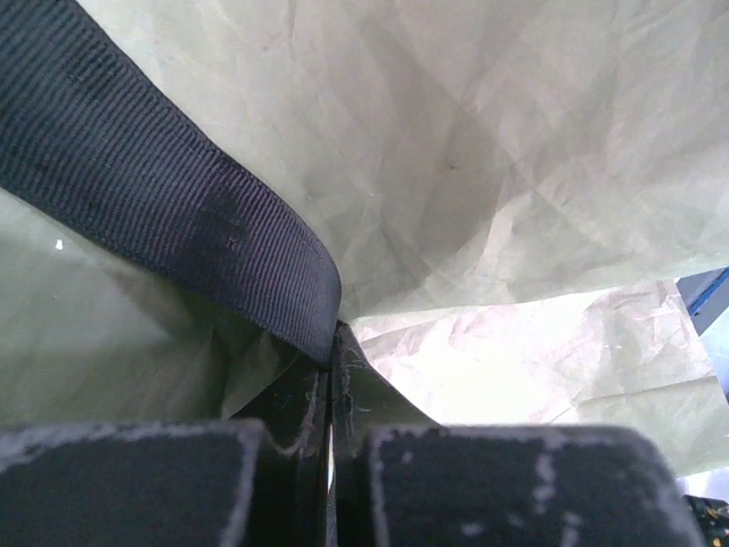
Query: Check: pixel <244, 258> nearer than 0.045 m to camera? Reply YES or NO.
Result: NO
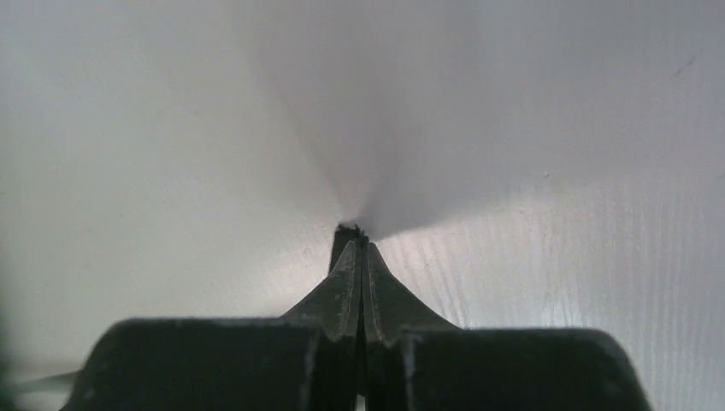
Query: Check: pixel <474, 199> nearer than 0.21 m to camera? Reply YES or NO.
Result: YES
